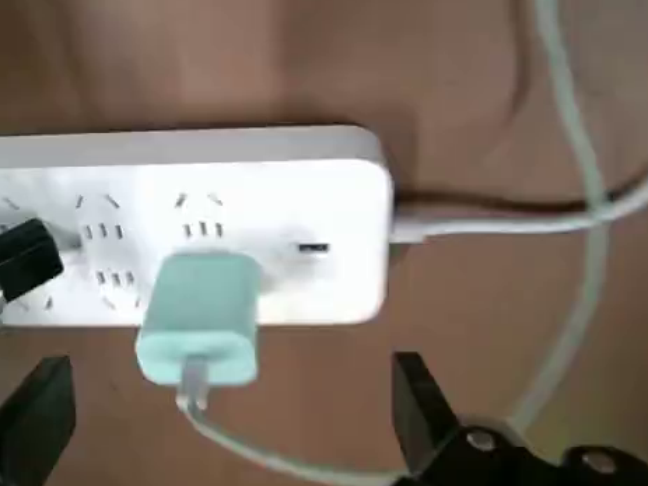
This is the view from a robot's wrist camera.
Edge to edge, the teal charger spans 4.0 centimetres.
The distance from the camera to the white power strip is 20.5 centimetres.
